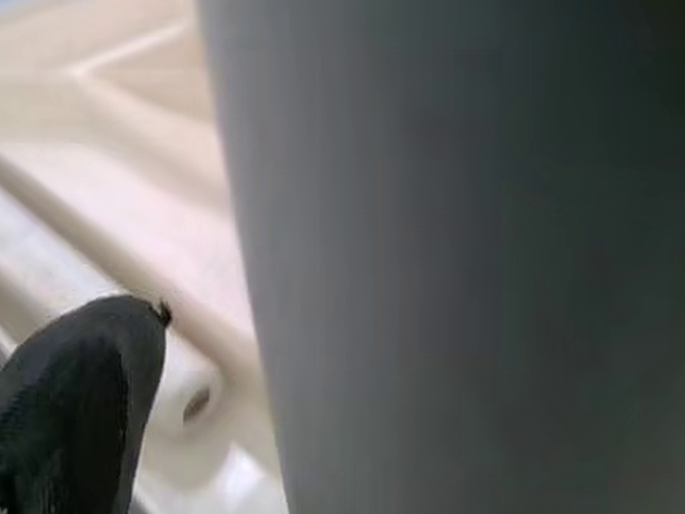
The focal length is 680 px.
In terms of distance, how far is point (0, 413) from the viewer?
0.065 m

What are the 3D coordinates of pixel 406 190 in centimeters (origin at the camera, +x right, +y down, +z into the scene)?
(0.3, -0.4, 3.7)

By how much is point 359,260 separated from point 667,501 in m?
0.026

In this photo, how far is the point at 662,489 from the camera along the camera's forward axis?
0.045 metres

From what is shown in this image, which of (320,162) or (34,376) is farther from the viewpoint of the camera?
(34,376)

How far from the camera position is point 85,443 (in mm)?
71

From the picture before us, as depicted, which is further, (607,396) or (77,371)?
(77,371)

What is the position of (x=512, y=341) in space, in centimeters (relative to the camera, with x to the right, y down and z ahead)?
(1.0, 0.5, 4.0)

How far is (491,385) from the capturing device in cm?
4.2

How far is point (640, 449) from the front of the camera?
0.044 metres

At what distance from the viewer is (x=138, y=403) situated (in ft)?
0.270

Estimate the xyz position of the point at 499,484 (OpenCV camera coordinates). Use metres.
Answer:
(0.011, 0.015, 0.047)

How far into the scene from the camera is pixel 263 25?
0.038 metres

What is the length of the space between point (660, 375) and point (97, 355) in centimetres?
6.0

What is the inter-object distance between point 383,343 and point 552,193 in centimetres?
1.5

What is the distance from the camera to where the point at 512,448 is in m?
0.045

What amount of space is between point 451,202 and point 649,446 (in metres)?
0.021

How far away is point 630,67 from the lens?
31mm

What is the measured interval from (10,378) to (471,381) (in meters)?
0.053

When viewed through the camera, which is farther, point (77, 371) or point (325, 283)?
point (77, 371)
